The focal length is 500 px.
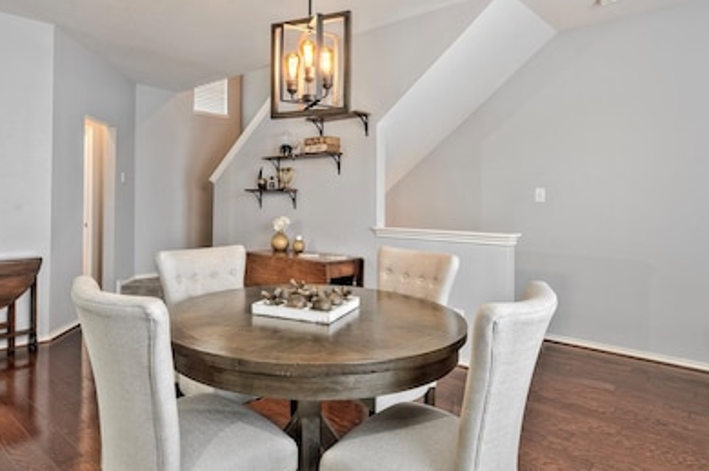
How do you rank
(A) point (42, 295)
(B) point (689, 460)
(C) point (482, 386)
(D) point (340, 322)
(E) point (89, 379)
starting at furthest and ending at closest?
(A) point (42, 295), (E) point (89, 379), (B) point (689, 460), (D) point (340, 322), (C) point (482, 386)

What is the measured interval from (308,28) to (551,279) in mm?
3185

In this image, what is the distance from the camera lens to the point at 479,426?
1.33 metres

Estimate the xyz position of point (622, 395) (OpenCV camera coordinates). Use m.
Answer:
(1.55, 0.92, 3.20)

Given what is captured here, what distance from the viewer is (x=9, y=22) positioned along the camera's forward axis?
3.42 metres

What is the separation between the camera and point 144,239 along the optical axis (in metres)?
6.11

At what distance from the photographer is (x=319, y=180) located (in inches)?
174

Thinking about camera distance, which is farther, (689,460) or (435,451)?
(689,460)

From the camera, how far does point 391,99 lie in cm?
389

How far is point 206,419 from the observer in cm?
162

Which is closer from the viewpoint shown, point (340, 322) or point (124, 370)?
point (124, 370)

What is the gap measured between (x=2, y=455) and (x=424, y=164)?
391 cm

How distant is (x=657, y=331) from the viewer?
3.88 m

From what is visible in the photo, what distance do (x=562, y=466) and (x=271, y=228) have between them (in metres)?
3.19

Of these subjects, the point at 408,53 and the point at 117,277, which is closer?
the point at 408,53

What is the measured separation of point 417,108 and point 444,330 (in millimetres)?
2660

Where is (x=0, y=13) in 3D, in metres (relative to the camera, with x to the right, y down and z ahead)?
(-2.61, -1.63, 3.37)

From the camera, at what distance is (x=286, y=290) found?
83.8 inches

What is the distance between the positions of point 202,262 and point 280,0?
6.40 ft

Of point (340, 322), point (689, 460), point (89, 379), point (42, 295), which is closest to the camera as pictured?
point (340, 322)

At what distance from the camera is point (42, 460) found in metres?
2.15

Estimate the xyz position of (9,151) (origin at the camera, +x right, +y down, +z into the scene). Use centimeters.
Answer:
(-256, -62, 349)

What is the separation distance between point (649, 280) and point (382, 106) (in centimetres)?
232
